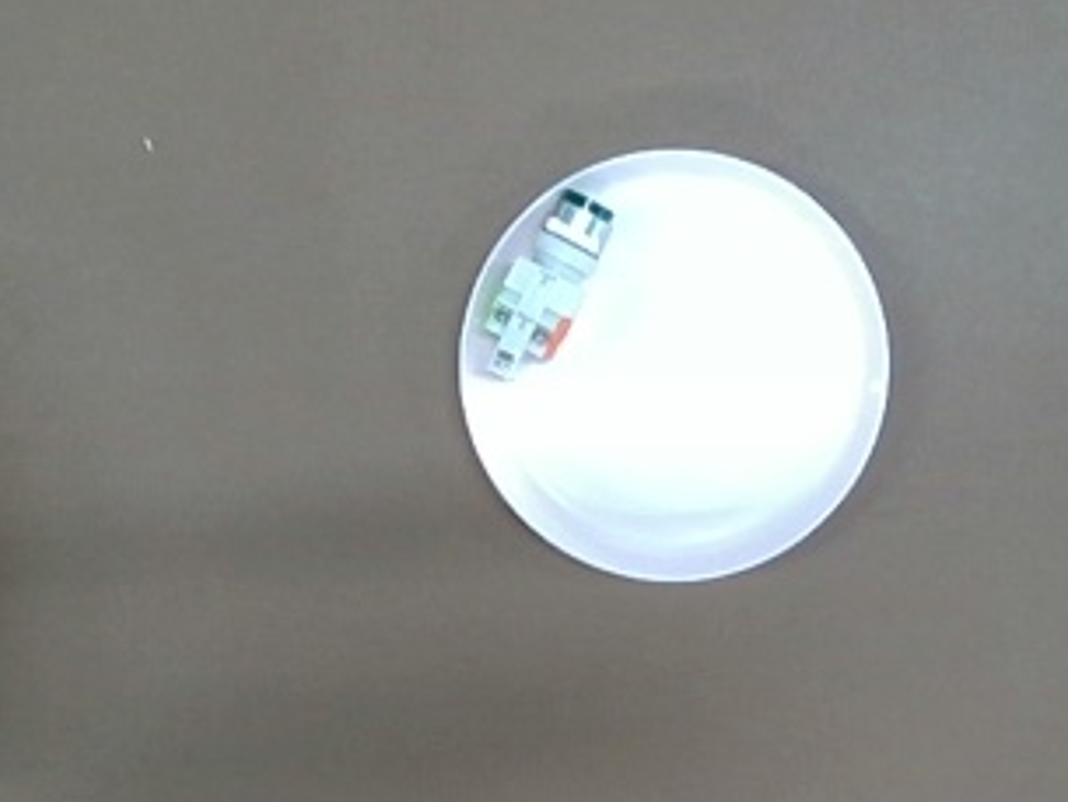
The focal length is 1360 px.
How far back from the lens is the plate? Tell me briefly.
59.8 centimeters from the camera.

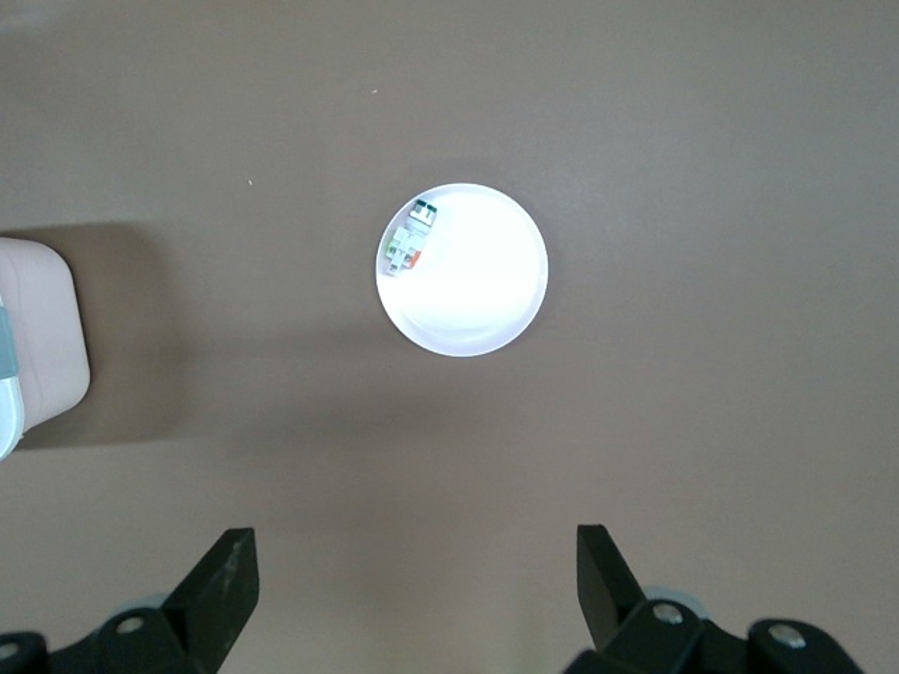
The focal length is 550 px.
How far back from the lens is the plate at pixel (472, 291)? Tell me briefly.
59.7 centimeters from the camera.

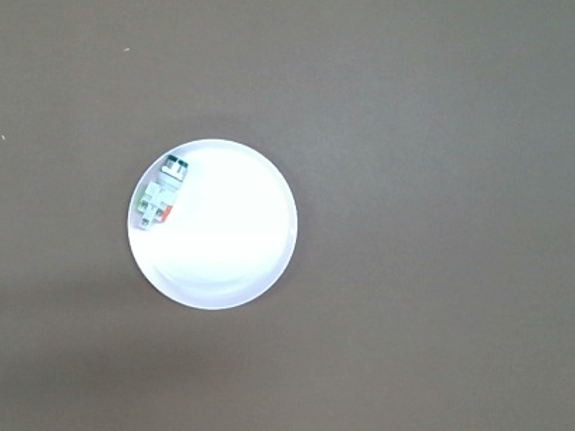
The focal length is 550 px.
How far back from the lens is the plate? Tell me briefly.
60.7 centimeters from the camera.

